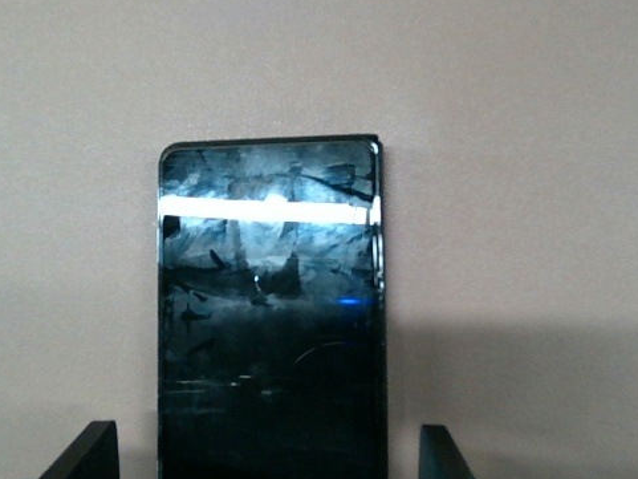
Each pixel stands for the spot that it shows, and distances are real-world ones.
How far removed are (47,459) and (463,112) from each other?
187 mm

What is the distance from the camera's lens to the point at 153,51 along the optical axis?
7.12 inches

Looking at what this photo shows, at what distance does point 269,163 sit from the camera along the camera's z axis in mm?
163

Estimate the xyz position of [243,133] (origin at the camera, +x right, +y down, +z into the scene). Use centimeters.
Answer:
(-2.6, -3.6, 17.6)

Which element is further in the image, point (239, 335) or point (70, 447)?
point (239, 335)

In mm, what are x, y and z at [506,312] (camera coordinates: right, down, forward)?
(60, 24, 166)

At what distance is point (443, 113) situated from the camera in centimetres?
17.1

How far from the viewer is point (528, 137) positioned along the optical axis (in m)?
0.169

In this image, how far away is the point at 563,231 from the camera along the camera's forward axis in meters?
0.166

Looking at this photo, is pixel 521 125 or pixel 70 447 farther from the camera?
pixel 521 125

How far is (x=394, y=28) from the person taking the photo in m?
0.174

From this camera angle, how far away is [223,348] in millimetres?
161

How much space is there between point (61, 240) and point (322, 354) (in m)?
0.101

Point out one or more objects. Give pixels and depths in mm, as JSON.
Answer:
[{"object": "long black slab phone", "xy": [272, 356], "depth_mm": 160}]

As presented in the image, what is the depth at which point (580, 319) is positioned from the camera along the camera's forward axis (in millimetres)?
164

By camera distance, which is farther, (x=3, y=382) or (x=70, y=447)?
(x=3, y=382)

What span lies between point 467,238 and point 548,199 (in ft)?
0.094

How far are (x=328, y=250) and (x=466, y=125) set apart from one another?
0.203 ft
